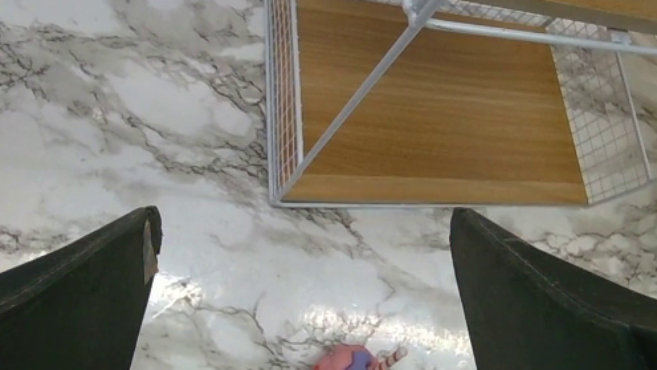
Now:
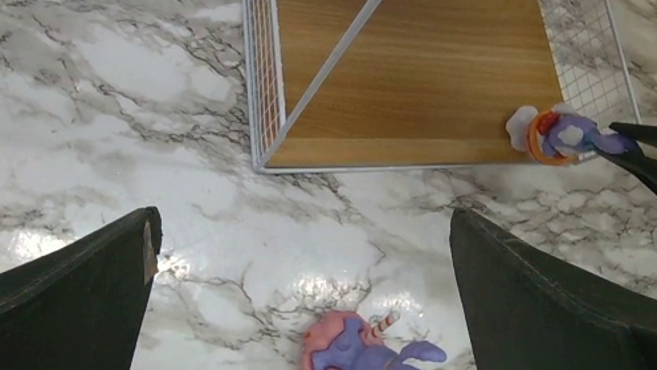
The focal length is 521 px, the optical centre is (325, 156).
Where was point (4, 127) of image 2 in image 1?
[37, 155]
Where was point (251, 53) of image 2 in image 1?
[271, 91]
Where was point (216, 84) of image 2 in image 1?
[237, 119]
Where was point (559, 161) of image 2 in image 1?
[569, 203]
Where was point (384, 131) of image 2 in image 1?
[397, 170]
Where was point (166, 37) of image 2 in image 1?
[192, 74]
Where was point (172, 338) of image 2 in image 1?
[185, 365]
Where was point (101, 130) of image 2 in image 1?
[127, 160]
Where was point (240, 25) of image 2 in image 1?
[262, 64]
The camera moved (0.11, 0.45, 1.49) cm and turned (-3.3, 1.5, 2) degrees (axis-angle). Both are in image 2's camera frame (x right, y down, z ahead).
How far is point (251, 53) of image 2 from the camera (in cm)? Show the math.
Match in image 1: (271, 91)
Lens distortion: small
With the camera's turn undone = (271, 91) rotated by (3.3, -1.5, -2) degrees = (254, 62)
Shift in y = 62 - 53 = 9 px, too small to triangulate
Estimated depth: about 40.7 cm
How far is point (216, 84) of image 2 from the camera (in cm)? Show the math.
Match in image 1: (237, 119)
Lens distortion: small
With the camera's turn undone = (237, 119) rotated by (3.3, -1.5, -2) degrees = (221, 92)
Shift in y = 92 - 84 = 8 px, too small to triangulate
Estimated depth: about 39.2 cm
